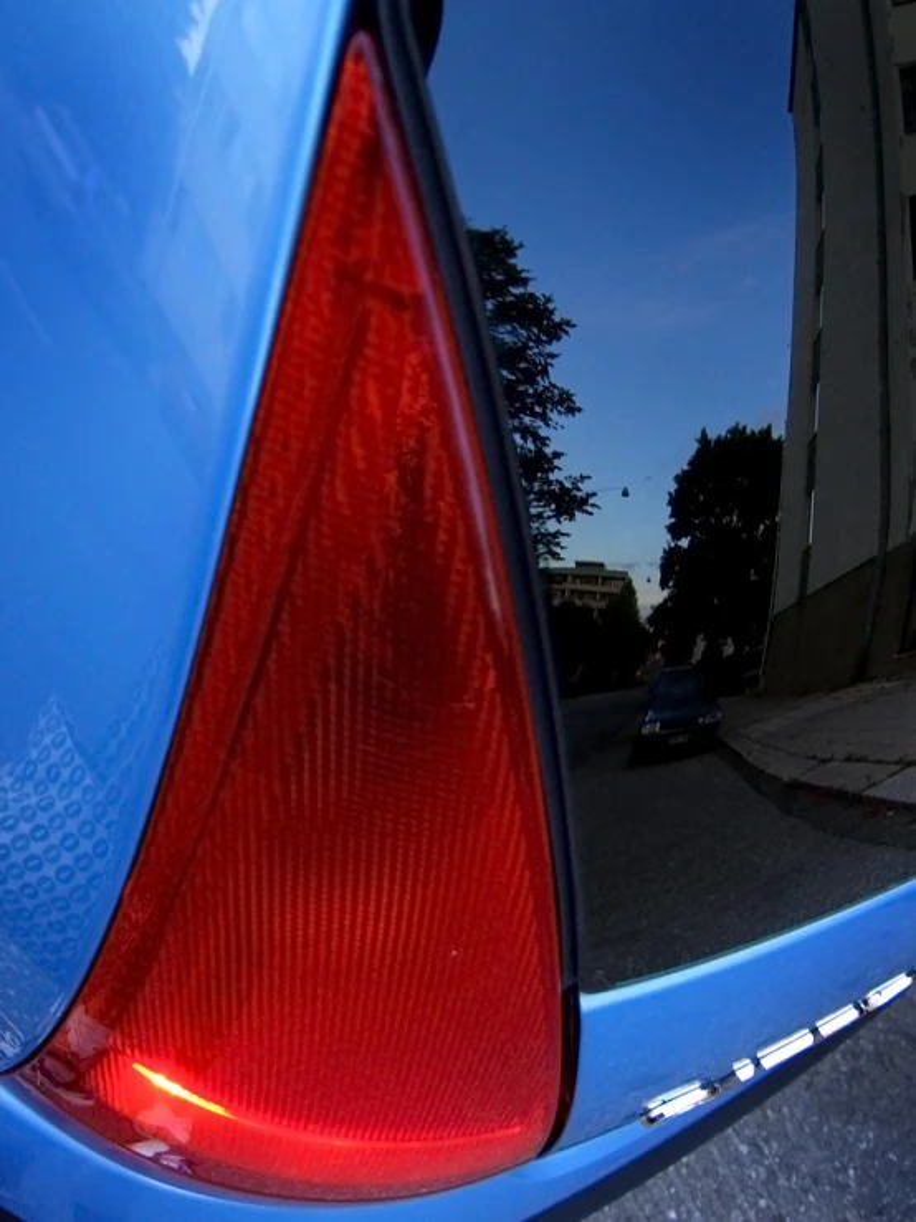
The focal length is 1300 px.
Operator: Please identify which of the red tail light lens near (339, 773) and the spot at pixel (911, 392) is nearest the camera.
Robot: red tail light lens near (339, 773)
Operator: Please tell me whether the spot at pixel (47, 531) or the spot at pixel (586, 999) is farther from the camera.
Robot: spot at pixel (586, 999)
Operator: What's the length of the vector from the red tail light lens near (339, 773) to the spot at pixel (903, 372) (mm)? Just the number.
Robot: 339
